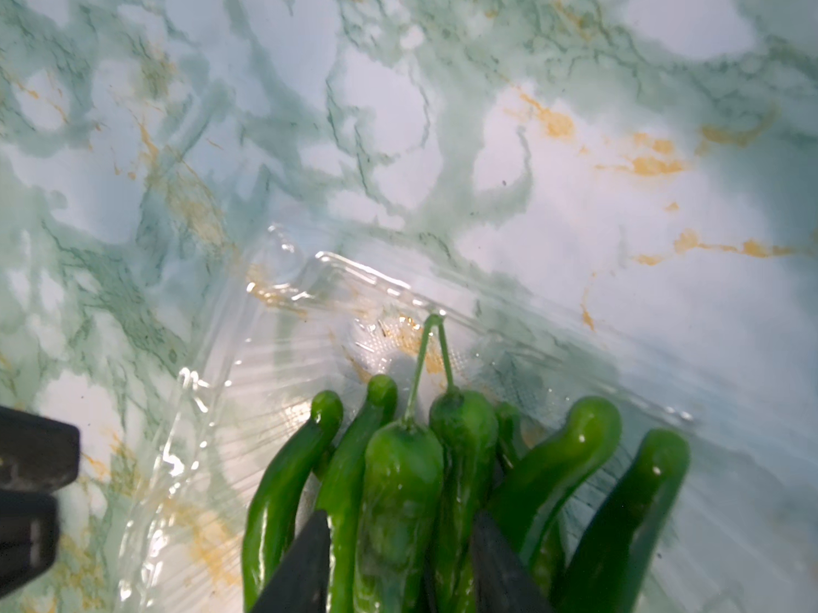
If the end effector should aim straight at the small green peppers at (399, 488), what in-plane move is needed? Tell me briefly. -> Approximately 0.3 centimetres right and 1.2 centimetres up.
